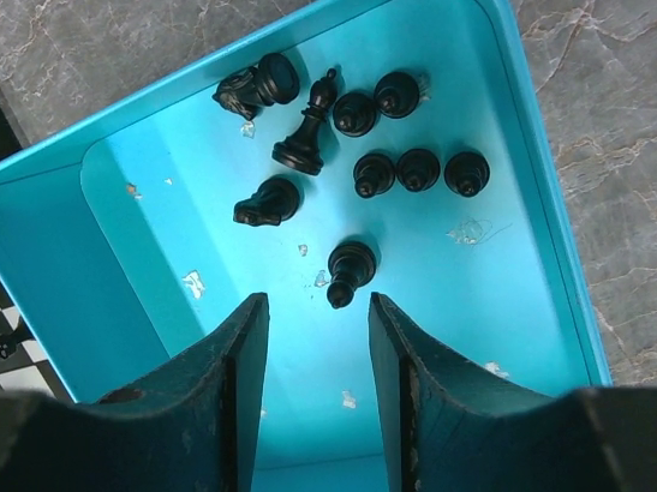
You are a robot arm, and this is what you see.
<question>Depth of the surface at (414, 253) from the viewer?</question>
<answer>roughly 19 centimeters</answer>
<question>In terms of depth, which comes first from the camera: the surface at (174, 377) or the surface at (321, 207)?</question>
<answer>the surface at (174, 377)</answer>
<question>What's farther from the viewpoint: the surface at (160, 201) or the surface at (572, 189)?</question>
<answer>the surface at (160, 201)</answer>
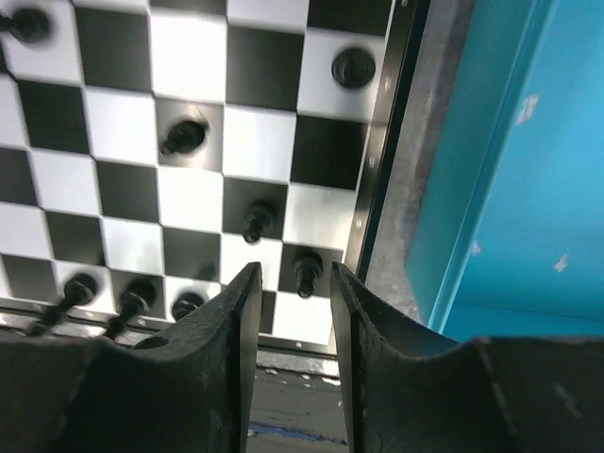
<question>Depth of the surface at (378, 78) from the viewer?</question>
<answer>roughly 15 centimeters</answer>
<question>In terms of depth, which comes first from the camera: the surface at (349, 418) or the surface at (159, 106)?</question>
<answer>the surface at (349, 418)</answer>
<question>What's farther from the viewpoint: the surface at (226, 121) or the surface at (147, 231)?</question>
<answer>the surface at (147, 231)</answer>
